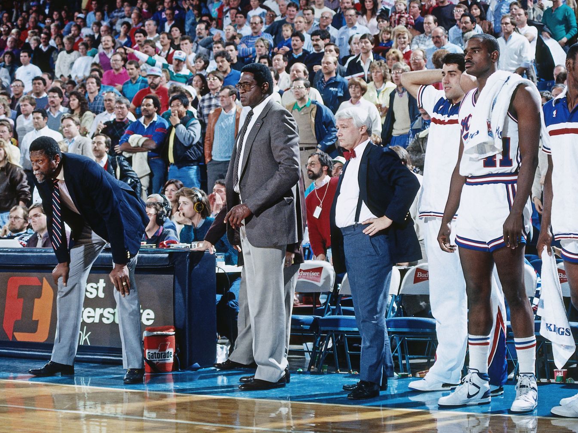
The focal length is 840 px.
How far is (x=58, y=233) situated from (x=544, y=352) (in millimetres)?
3421

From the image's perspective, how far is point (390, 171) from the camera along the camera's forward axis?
5.24m

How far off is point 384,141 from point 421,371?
4.70m

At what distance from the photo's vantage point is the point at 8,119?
12.6 m

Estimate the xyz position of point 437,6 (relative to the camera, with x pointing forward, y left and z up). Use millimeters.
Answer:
(12322, -2179, 3074)

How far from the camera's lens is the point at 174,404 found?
195 inches

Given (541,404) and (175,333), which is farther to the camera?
(175,333)

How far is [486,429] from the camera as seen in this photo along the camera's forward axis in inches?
161

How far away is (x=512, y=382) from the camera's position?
5668 mm

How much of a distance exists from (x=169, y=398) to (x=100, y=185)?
1.55m

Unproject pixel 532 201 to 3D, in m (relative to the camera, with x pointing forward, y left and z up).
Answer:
(8.16, -2.36, 0.14)

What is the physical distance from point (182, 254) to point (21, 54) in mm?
11065

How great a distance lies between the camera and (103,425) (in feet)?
14.1

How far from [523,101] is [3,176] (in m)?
8.02

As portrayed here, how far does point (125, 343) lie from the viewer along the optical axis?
5.86m

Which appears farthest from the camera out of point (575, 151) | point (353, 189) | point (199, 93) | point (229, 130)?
point (199, 93)

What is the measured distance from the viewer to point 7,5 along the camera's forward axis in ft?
67.3

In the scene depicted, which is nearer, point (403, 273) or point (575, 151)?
point (575, 151)

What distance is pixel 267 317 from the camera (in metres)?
5.37

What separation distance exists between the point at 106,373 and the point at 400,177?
264cm

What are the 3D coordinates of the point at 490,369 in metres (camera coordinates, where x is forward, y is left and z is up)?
(5.27, -1.26, -0.95)

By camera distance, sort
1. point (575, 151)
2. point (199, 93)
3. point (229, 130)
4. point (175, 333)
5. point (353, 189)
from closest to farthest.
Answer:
point (575, 151), point (353, 189), point (175, 333), point (229, 130), point (199, 93)

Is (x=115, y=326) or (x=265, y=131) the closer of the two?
(x=265, y=131)
